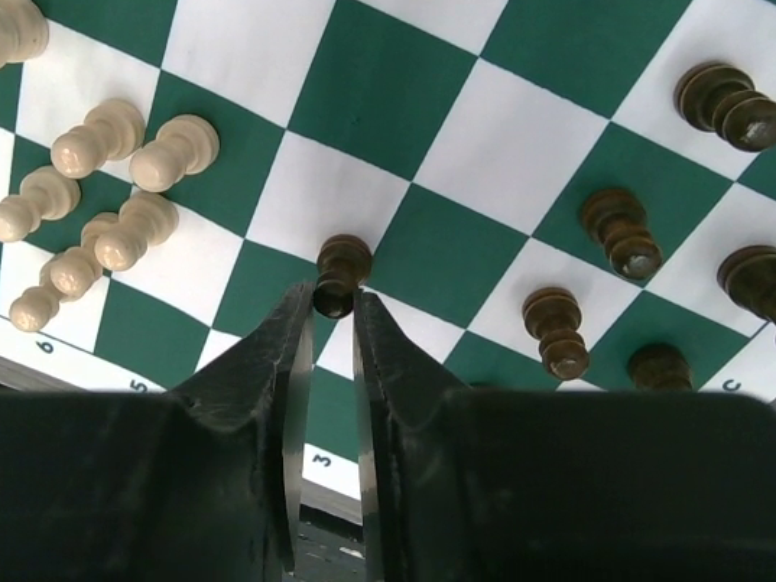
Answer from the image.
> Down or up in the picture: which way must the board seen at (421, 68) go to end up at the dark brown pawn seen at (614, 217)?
down
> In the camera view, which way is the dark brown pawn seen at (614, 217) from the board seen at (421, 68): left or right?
right
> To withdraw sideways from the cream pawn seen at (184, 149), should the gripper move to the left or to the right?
right
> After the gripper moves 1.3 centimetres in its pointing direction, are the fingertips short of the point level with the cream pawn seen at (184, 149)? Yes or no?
yes
